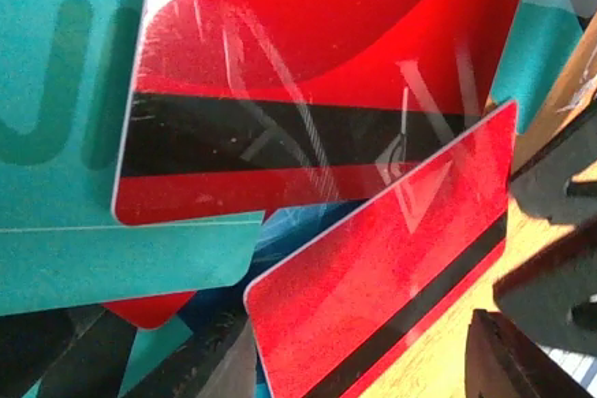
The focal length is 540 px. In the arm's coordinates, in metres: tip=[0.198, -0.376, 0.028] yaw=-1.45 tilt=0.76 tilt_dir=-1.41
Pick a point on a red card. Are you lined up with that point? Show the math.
Red card: pixel (343, 305)
Going straight down, the gripper lands at: (315, 304)
Gap right in the image ~ 0.008 m
Gap up in the image ~ -0.004 m
Image right, in the arm's axes = (cos(yaw), sin(yaw)) = (cos(-1.45), sin(-1.45)) = (0.121, -0.993)
Image up, in the arm's axes = (-sin(yaw), cos(yaw)) = (0.993, 0.121)
Move = gap right * image right + gap up * image up = 0.008 * (0.121, -0.993) + (-0.004) * (0.993, 0.121) = (-0.003, -0.008) m
New position = tip + move = (0.198, -0.376) + (-0.003, -0.008) = (0.195, -0.384) m
Length of the move = sqrt((-0.003)**2 + (-0.008)**2) = 0.009 m
Lined up (within 0.02 m)? 0.009 < 0.02, so yes
